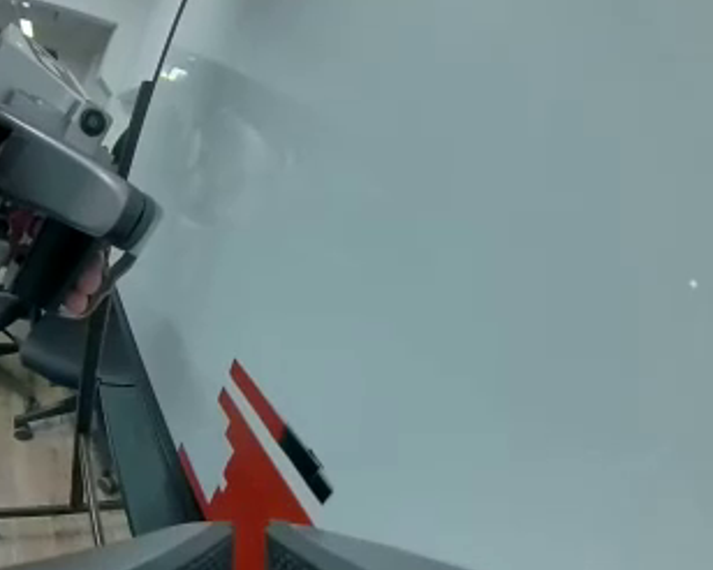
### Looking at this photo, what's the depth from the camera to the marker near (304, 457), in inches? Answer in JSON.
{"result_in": 6}

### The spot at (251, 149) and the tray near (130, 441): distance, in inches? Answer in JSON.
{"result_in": 10}

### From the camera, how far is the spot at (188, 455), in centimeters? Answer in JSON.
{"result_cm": 22}

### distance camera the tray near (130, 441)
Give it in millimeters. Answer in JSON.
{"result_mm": 228}

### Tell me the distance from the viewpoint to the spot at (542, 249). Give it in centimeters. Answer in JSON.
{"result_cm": 11}

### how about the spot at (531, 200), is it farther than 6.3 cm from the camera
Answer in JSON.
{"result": true}

